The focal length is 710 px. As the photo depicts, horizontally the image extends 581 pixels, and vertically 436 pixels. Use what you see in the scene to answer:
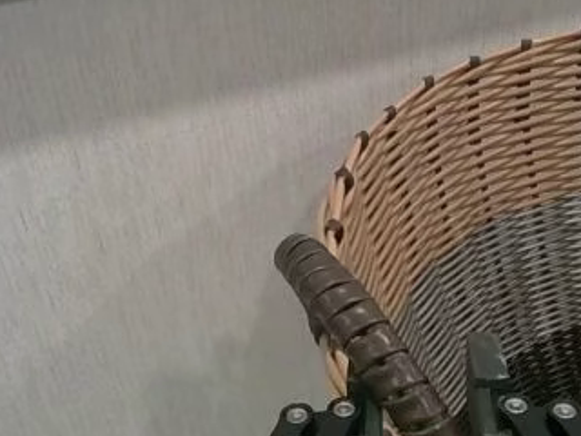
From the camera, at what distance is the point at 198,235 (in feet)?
1.807

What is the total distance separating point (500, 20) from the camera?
538 mm

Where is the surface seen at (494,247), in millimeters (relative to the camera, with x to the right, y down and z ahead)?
(145, 21, 497)

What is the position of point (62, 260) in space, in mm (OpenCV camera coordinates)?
(-158, 29, 526)

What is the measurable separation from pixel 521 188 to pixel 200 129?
0.228 metres

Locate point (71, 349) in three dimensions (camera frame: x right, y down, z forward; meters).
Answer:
(-0.162, 0.097, 0.567)

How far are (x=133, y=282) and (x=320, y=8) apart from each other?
0.245 meters

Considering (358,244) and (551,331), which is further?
(551,331)

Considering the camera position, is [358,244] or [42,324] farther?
[42,324]

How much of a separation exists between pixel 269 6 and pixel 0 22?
0.536 ft

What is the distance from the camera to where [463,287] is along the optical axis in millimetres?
495

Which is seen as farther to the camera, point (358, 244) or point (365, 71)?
point (365, 71)

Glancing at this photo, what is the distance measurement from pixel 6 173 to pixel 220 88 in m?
0.147

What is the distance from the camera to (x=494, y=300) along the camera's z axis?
0.514 metres

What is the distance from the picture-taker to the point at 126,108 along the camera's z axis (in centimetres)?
48.0

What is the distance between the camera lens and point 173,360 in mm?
605

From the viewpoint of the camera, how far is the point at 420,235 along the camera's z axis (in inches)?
17.69

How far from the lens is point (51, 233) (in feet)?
1.679

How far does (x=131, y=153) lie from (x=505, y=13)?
0.302m

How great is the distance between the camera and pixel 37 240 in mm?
511

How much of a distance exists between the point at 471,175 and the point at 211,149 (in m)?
0.185
